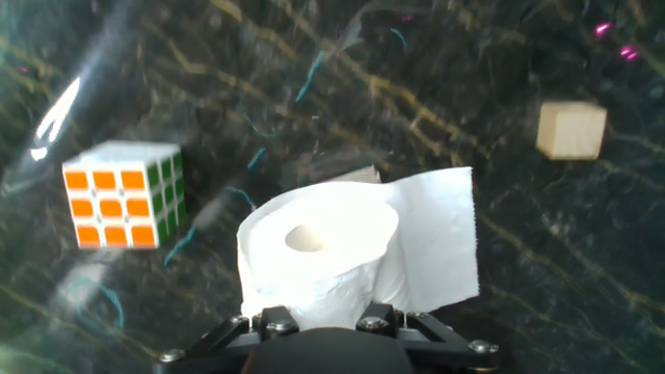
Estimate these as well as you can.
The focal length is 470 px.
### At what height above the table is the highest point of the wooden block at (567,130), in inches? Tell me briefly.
It reaches 1.2 in.

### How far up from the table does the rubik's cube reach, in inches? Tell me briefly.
I'd say 2.1 in.

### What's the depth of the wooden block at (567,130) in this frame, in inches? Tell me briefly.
Estimated at 11.2 in.

